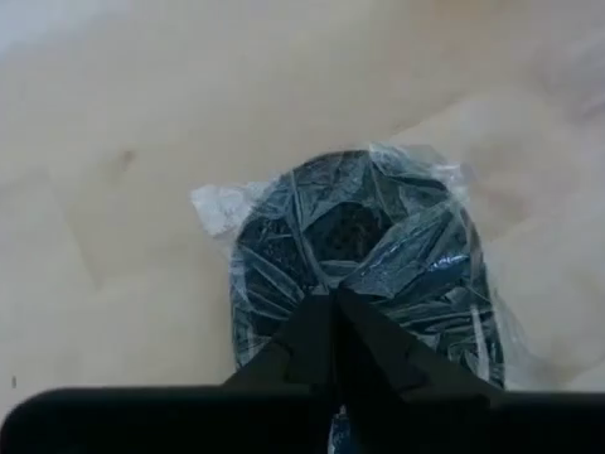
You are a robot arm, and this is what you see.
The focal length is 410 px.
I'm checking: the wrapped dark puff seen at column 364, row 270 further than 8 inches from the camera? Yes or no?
no
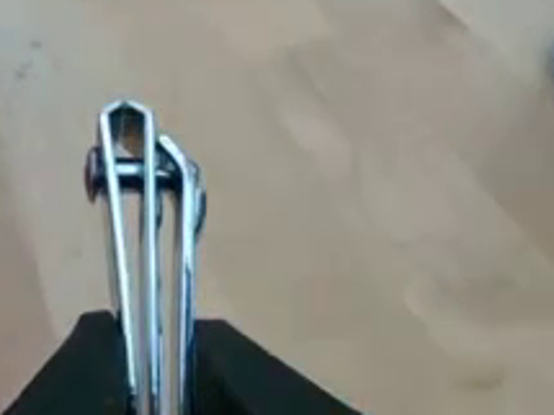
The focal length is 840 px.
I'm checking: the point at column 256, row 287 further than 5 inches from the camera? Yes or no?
yes
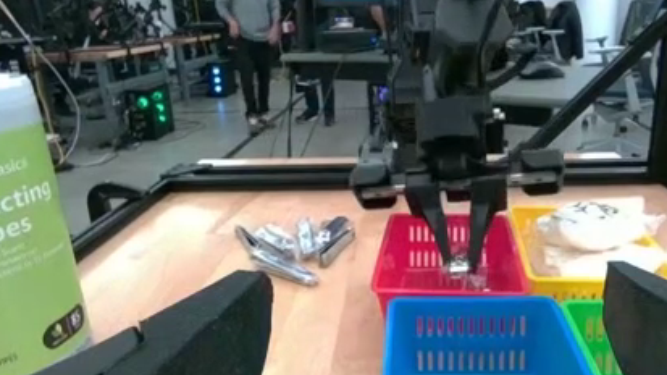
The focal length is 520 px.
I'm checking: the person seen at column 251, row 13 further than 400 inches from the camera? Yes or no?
no
